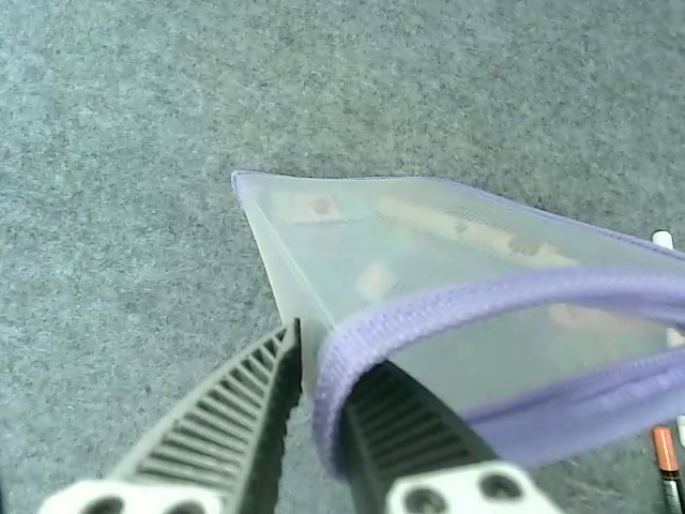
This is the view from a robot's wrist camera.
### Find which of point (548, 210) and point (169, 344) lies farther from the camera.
point (548, 210)

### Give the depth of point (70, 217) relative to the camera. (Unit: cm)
29.3 centimeters

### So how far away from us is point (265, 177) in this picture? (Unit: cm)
30.9 centimeters

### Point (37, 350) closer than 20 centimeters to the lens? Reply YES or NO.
NO

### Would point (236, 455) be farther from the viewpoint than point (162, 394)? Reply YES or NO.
NO

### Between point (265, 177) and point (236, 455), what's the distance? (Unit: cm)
24.1 centimeters

